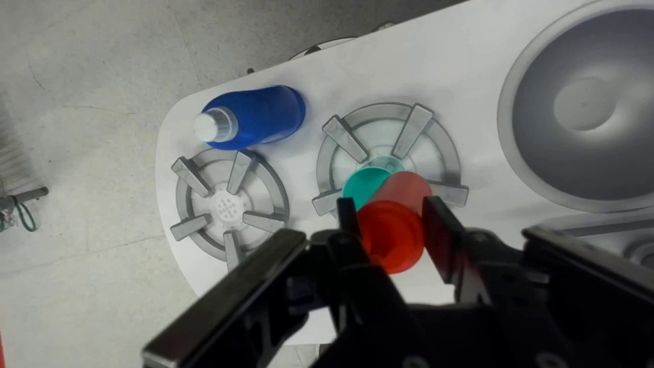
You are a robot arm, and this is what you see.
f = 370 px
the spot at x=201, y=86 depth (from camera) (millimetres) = 878
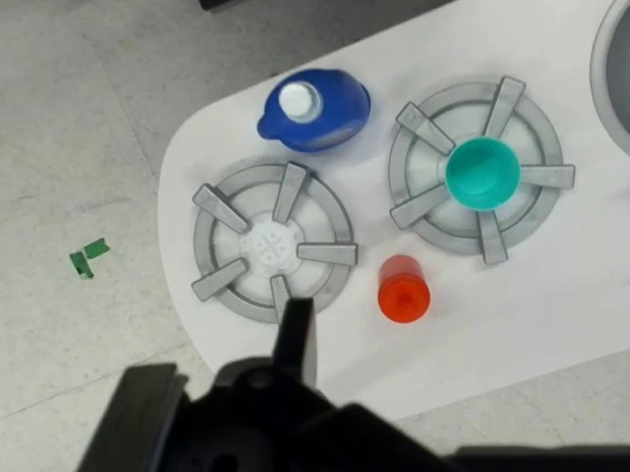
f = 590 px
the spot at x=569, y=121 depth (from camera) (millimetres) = 441
